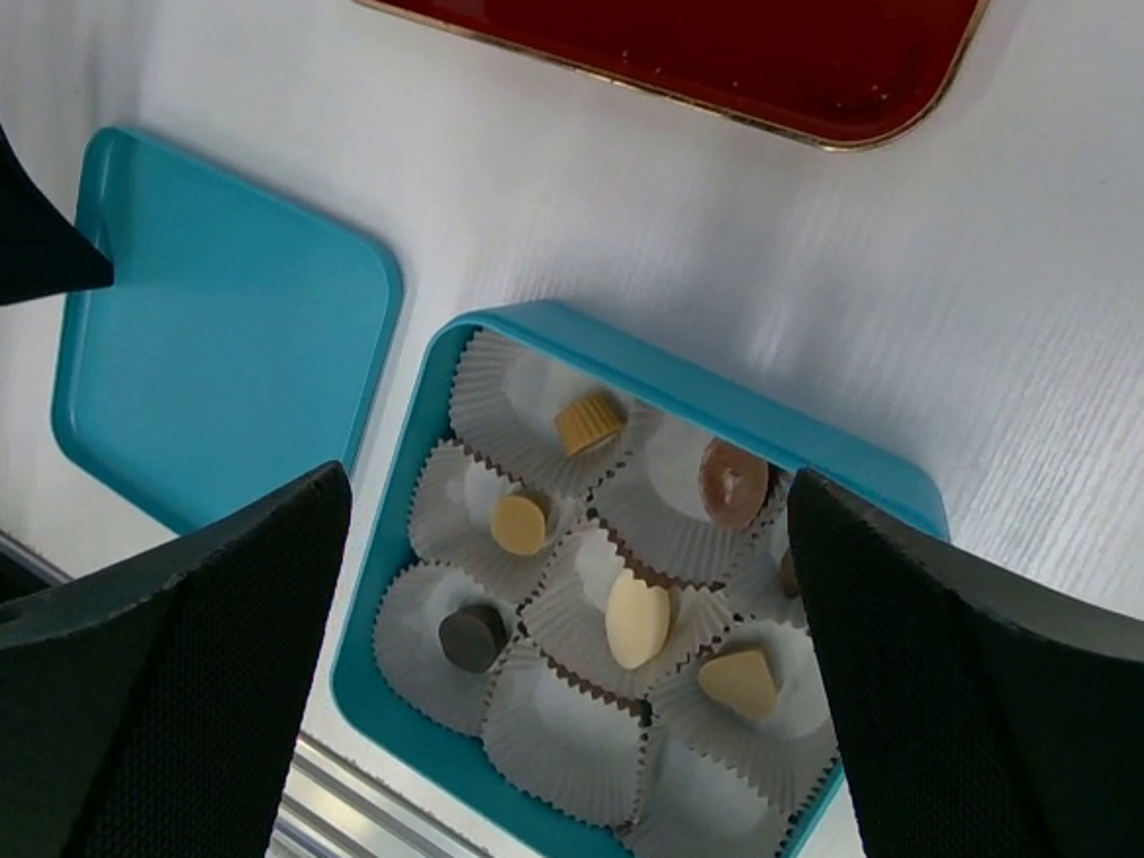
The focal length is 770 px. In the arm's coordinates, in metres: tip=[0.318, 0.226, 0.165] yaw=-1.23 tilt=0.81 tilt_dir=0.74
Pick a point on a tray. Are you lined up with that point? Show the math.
Tray: pixel (823, 36)
Going straight down, the gripper lands at: (689, 409)
Offset right in the image ≈ 0.031 m
Offset up in the image ≈ 0.120 m
Image right, in the arm's axes = (cos(yaw), sin(yaw)) = (cos(-1.23), sin(-1.23)) = (0.334, -0.942)
Image up, in the arm's axes = (-sin(yaw), cos(yaw)) = (0.942, 0.334)
Move = offset right · image right + offset up · image up = 0.031 · (0.334, -0.942) + 0.120 · (0.942, 0.334) = (0.123, 0.011) m
Goal = tip + move = (0.318, 0.226) + (0.123, 0.011) = (0.441, 0.237) m
Length of the move = √(0.123² + 0.011²) = 0.123 m
Lined up (within 0.02 m)? 0.123 ≥ 0.02, so no
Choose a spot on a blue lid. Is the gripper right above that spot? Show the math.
Blue lid: pixel (214, 375)
Going straight down, the gripper lands at: (689, 409)
Offset right in the image ≈ -0.251 m
Offset up in the image ≈ -0.008 m (as if seen from straight overhead; perspective puts the point's pixel above the landing spot)
Image right, in the arm's axes = (cos(yaw), sin(yaw)) = (cos(-1.23), sin(-1.23)) = (0.334, -0.942)
Image up, in the arm's axes = (-sin(yaw), cos(yaw)) = (0.942, 0.334)
Move = offset right · image right + offset up · image up = -0.251 · (0.334, -0.942) + (-0.008) · (0.942, 0.334) = (-0.091, 0.234) m
Goal = tip + move = (0.318, 0.226) + (-0.091, 0.234) = (0.227, 0.460) m
Length of the move = √((-0.091)² + 0.234²) = 0.251 m
Lined up (within 0.02 m)? 0.251 ≥ 0.02, so no
